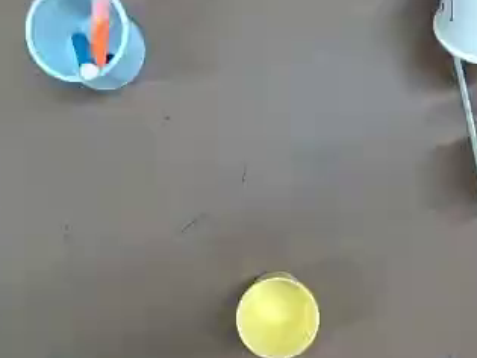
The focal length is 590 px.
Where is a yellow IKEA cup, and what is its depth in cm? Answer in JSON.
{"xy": [276, 319], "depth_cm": 61.0}
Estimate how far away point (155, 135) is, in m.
0.614
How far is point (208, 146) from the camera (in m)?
0.616
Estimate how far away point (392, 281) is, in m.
0.623
